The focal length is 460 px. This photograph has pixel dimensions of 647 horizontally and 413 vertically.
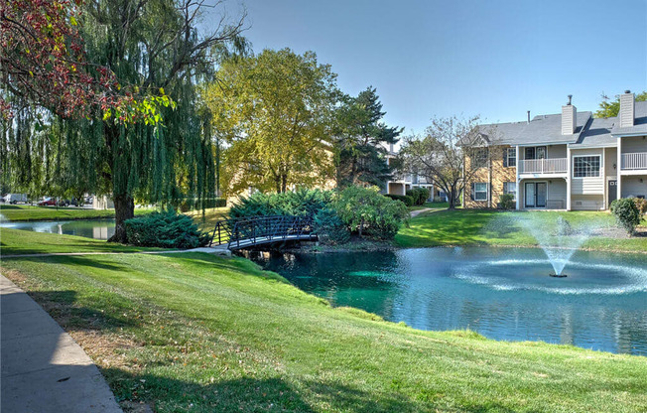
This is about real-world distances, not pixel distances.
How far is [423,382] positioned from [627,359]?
512 cm

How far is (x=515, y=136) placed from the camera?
4006 centimetres

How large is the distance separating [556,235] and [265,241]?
1883 cm

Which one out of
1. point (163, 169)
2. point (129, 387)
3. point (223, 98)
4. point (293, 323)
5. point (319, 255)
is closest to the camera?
point (129, 387)

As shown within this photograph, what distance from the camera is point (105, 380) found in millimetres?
4359

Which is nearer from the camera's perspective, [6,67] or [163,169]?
[6,67]

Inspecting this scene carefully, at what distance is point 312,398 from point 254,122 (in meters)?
31.4

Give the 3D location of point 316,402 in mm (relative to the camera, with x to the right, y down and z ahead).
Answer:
(-73, 1922, 4480)

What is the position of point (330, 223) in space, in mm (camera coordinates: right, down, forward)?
(480, 1120, 29484)

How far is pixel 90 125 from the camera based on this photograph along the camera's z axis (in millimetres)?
16875

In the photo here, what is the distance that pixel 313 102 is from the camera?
3462 centimetres

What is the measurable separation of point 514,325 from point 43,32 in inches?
474

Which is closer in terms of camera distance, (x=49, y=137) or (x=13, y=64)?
(x=13, y=64)

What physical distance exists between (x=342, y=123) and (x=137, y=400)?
105 feet

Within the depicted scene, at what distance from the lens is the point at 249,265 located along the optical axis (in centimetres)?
1902

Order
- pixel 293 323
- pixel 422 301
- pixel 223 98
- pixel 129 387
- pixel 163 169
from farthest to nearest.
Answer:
pixel 223 98 → pixel 163 169 → pixel 422 301 → pixel 293 323 → pixel 129 387

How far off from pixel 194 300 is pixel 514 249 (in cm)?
2350

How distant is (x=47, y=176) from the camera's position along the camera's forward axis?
1762cm

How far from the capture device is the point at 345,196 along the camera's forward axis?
29688mm

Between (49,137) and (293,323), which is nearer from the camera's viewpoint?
(293,323)

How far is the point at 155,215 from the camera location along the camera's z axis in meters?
19.5

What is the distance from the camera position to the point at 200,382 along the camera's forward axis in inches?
183

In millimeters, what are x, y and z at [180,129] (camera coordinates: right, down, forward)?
(-6119, -3282, 19500)
